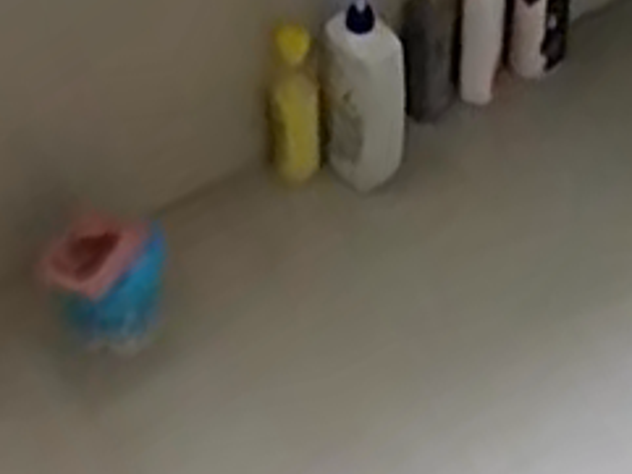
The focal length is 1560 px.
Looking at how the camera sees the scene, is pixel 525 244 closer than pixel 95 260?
No

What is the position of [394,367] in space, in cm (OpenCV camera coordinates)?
(10.9, 18.2, 215.9)

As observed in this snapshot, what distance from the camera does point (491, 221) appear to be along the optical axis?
2.113 metres

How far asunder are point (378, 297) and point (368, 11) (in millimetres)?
407

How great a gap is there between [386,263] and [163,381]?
33.4 cm

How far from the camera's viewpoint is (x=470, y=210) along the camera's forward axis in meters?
2.102

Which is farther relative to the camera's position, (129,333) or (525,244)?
(525,244)

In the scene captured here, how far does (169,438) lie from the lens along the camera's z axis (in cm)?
203.0

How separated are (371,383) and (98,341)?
1.575 feet

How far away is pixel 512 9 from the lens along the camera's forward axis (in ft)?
6.823

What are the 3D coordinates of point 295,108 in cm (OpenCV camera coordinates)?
(-2.7, -16.7, 204.9)

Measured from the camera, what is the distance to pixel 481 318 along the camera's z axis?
2158 millimetres

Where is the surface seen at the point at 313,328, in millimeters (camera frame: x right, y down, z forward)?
(-3, 121, 2049)

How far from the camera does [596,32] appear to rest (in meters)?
2.183

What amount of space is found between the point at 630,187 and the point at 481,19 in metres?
0.325

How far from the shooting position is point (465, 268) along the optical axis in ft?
6.920

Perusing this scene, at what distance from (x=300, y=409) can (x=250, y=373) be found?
117mm

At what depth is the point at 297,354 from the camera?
6.782 feet

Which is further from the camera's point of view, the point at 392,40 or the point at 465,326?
the point at 465,326

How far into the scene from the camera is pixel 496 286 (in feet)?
7.013

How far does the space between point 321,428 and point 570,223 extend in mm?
449
